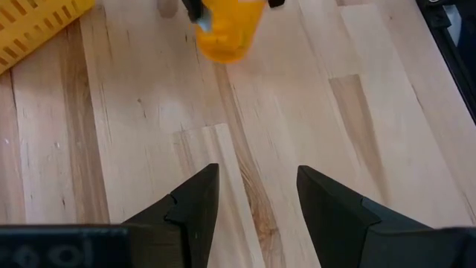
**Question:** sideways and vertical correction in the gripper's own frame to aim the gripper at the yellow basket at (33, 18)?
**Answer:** Move the gripper 13.5 cm left and 7.3 cm up.

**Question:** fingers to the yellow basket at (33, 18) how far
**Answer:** The yellow basket at (33, 18) is 16.6 cm away.

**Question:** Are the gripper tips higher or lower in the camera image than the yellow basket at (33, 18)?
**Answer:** In the camera image, the gripper tips appear lower than the yellow basket at (33, 18).

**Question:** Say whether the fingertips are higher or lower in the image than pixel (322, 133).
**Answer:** In the image, the fingertips appear lower than pixel (322, 133).

